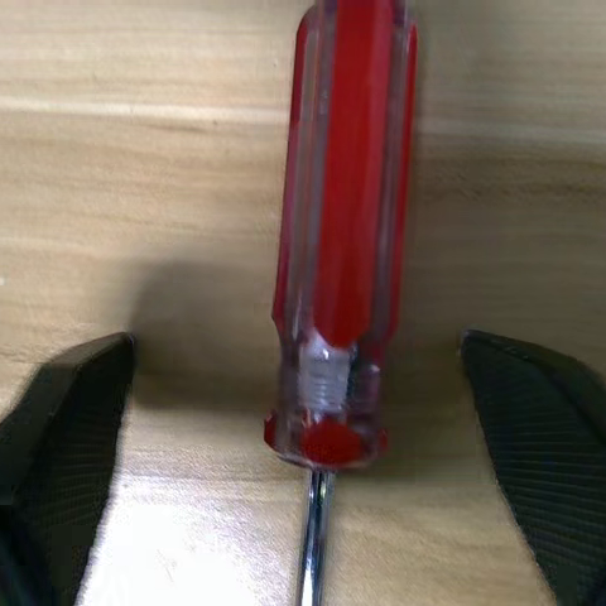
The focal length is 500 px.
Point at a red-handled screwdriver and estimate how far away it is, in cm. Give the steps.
Pixel: (344, 239)
Edges: (274, 297), (398, 306)
Size in pixels = sqrt((398 - 274)^2 + (306 - 297)^2) = 124 px
True size: about 2.3 cm
Depth = focal length * true size / size in pixels = 500 * 2.3 / 124 = 9.3 cm
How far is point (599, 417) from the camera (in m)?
0.066
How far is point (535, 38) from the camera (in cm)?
10.2
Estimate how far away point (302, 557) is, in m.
0.100
